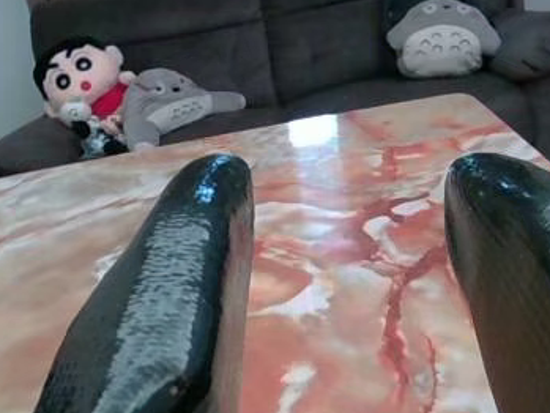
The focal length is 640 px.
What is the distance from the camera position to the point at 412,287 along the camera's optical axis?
36.5 cm

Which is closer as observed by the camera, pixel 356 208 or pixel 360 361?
pixel 360 361

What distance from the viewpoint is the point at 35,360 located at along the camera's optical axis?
0.37 metres

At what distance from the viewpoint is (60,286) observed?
461 mm

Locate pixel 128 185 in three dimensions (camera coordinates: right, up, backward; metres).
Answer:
(-0.153, 0.023, -0.656)

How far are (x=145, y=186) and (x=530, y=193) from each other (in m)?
0.58

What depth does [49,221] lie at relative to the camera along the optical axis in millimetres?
602

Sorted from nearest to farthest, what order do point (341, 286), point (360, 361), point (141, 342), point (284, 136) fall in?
point (141, 342) → point (360, 361) → point (341, 286) → point (284, 136)

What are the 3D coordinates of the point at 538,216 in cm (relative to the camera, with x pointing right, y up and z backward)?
(3.0, -0.1, -7.2)

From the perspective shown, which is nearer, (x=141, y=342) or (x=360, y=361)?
(x=141, y=342)

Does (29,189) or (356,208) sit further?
(29,189)

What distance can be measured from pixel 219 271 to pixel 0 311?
1.400ft

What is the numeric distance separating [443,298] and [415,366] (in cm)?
6.1

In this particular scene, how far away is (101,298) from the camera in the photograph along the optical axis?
0.06 m

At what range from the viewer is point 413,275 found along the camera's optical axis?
0.38m

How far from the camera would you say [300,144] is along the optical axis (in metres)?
0.67

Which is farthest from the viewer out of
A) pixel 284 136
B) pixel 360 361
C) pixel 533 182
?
pixel 284 136

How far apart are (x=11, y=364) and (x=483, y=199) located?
355 millimetres

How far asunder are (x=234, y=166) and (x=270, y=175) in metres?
0.50

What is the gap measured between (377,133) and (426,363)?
38.7 cm

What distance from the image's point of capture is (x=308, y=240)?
450 millimetres

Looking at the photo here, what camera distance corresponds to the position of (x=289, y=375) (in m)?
0.31

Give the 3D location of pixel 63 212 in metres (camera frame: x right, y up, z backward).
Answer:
(-0.207, -0.005, -0.618)
